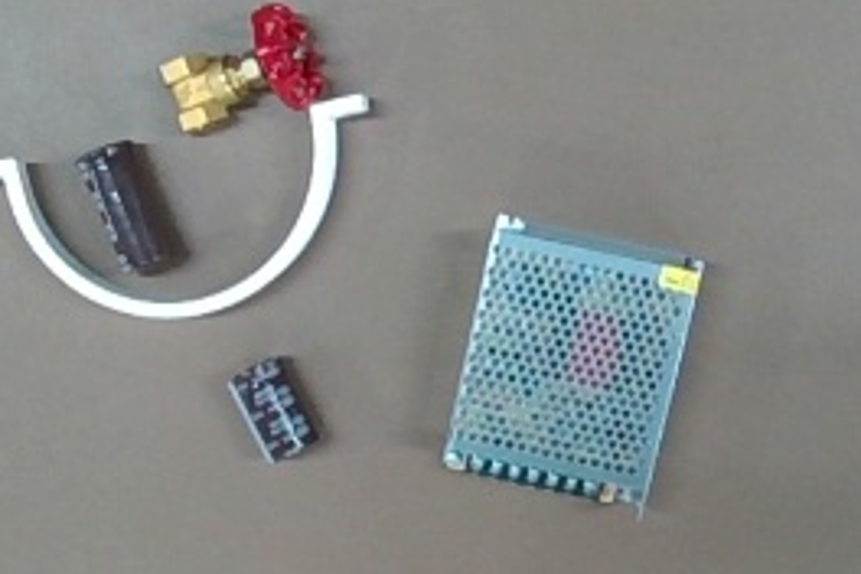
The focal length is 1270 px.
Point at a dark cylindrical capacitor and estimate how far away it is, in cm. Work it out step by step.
Location: (115, 171)
Edges: (105, 148), (155, 268)
Size in pixels = sqrt((155 - 105)**2 + (268 - 148)**2) = 130 px
True size ~ 6.2 cm
Distance = focal length * true size / size in pixels = 1270 * 6.2 / 130 = 60.6 cm
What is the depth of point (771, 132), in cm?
62.5
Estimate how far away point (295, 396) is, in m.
0.63
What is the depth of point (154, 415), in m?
0.65
